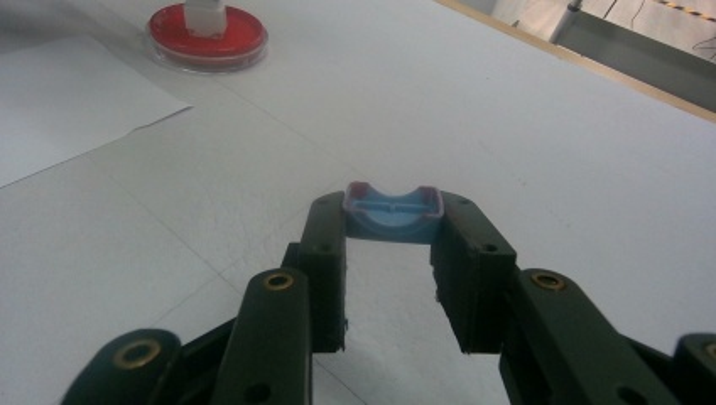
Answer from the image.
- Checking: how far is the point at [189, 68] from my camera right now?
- About 23.8 centimetres.
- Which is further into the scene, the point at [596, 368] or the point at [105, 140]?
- The point at [105, 140].
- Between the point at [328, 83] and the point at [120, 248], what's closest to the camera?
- The point at [120, 248].
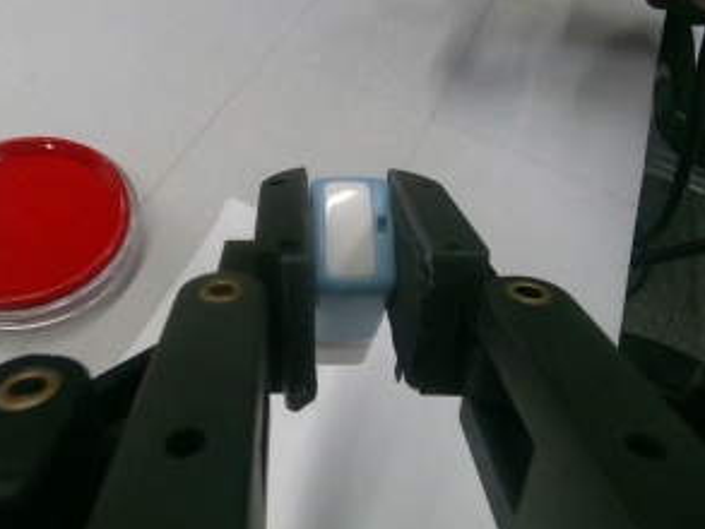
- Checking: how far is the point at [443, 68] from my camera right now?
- About 29.2 centimetres.
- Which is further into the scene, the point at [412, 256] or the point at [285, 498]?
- The point at [285, 498].
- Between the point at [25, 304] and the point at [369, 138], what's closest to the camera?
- The point at [25, 304].
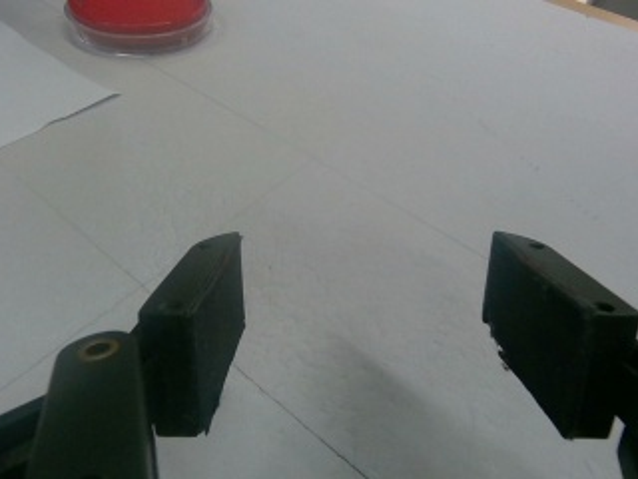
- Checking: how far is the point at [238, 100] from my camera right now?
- About 21.6 centimetres.
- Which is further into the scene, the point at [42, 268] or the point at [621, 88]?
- The point at [621, 88].
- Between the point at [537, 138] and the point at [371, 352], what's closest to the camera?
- The point at [371, 352].
